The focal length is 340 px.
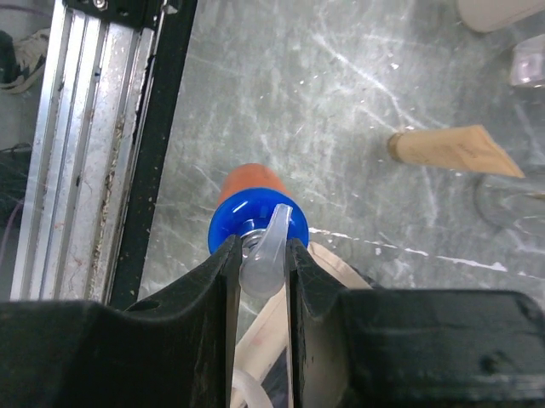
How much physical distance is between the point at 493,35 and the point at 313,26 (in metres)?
0.200

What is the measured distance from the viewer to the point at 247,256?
5.56 inches

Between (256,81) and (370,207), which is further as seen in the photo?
(370,207)

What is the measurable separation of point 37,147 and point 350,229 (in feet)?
1.089

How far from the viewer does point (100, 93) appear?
1.057ft

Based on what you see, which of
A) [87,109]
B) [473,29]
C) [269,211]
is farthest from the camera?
[473,29]

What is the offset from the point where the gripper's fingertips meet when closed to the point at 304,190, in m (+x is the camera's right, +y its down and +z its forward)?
(0.031, -0.029, 0.217)

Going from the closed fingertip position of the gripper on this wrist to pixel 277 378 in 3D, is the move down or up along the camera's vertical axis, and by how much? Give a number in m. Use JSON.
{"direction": "down", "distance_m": 0.192}

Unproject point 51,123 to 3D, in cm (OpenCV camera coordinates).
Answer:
(-22.1, -7.6, 32.1)

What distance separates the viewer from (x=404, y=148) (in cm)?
33.4

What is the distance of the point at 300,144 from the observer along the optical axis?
35.6cm

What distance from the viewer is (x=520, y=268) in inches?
16.60

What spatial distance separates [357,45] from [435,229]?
22.8 cm

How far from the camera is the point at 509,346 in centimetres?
3.2

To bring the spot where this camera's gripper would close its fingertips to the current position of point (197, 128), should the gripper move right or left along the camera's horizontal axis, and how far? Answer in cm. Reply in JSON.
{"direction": "left", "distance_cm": 7.9}

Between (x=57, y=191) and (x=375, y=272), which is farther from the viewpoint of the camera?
(x=375, y=272)

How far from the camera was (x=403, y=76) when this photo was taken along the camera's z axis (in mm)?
357

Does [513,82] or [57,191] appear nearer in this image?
[57,191]

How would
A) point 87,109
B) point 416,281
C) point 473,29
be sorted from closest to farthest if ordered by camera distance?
point 87,109 < point 473,29 < point 416,281

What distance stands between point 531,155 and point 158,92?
1.407ft

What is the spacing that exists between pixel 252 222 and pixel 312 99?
0.218 metres

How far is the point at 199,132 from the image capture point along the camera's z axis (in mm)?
341

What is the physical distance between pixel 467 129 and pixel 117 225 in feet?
1.098

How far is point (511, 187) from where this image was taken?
34.4cm

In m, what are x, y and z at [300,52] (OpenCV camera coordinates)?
(0.022, -0.152, 0.339)

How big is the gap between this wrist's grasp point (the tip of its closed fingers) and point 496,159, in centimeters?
19.2

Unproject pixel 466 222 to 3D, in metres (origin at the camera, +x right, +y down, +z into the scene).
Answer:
(0.225, 0.025, 0.399)
